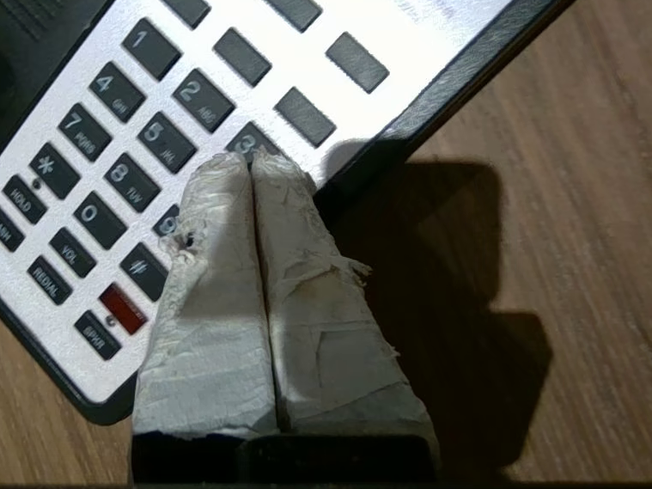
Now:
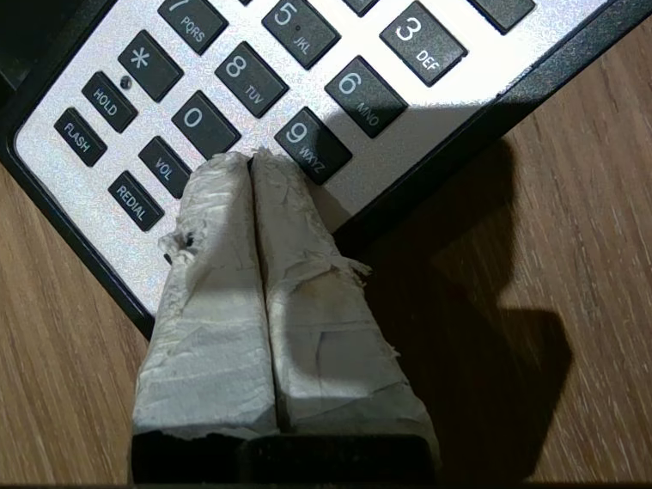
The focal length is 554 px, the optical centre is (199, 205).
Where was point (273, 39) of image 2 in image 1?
[147, 151]
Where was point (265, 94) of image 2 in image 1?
[144, 194]
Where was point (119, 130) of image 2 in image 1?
[34, 222]
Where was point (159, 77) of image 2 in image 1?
[62, 180]
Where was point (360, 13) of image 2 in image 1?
[209, 131]
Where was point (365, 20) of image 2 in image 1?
[214, 136]
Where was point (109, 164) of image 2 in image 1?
[27, 250]
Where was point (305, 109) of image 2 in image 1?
[173, 206]
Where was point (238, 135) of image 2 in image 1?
[124, 228]
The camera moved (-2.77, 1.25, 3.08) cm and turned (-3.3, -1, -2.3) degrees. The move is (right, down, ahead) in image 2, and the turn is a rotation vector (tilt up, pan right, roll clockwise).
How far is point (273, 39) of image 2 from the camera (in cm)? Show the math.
Match in image 1: (147, 151)
Lens distortion: small
Without the rotation = (147, 151) rotated by (3.3, 1, 2.3) degrees = (159, 117)
Shift in x = 159 - 273 = -114 px
Pixels from centre = 159 - 199 = -40 px
Depth = (focal length * move right - pixels from centre * move ahead) / shift = (554 * (-2.77) - (-40) * 3.08) / (-114) = (-1534.58 - (-123.2)) / (-114) = -1411.38 / (-114) = 12.4 cm
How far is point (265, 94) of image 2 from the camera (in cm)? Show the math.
Match in image 1: (144, 194)
Lens distortion: small
Without the rotation = (144, 194) rotated by (3.3, 1, 2.3) degrees = (155, 160)
Shift in x = 155 - 265 = -110 px
Pixels from centre = 155 - 199 = -44 px
Depth = (focal length * move right - pixels from centre * move ahead) / shift = (554 * (-2.77) - (-44) * 3.08) / (-110) = (-1534.58 - (-135.52)) / (-110) = -1399.06 / (-110) = 12.7 cm
